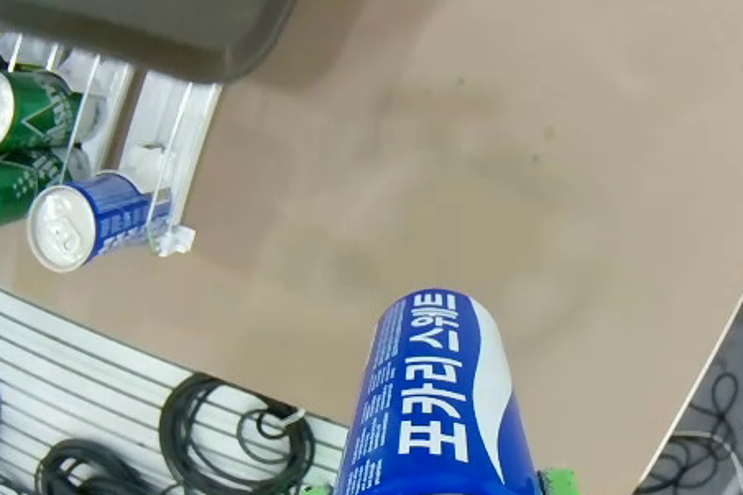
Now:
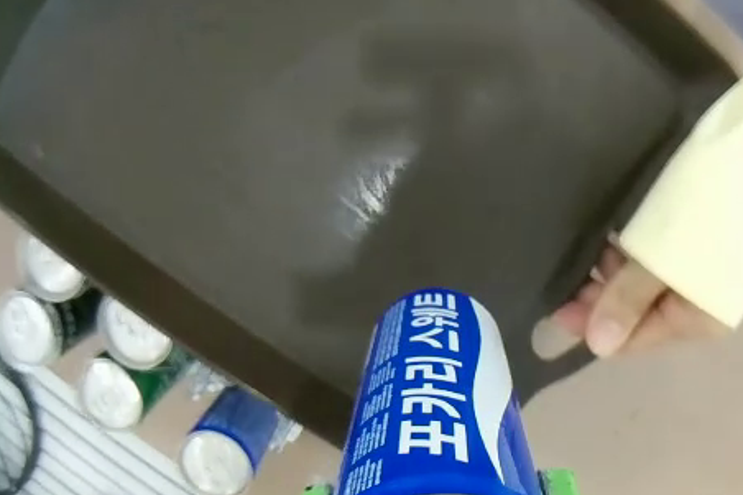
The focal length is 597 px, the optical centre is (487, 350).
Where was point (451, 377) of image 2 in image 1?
moved
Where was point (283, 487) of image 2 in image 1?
[193, 317]
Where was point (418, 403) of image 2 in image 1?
moved
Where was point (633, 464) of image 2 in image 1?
[572, 198]
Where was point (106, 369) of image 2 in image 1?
out of view
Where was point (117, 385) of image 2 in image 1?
out of view
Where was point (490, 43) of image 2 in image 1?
out of view
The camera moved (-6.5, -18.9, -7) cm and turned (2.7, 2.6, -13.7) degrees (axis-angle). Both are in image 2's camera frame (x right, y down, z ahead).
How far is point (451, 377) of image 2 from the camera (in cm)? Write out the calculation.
Match in image 1: it moved, so can't triangulate
Depth: about 14.9 cm
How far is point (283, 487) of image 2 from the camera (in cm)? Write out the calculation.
Match in image 1: (193, 317)
Lens distortion: too large to triangulate
Depth: about 51.0 cm
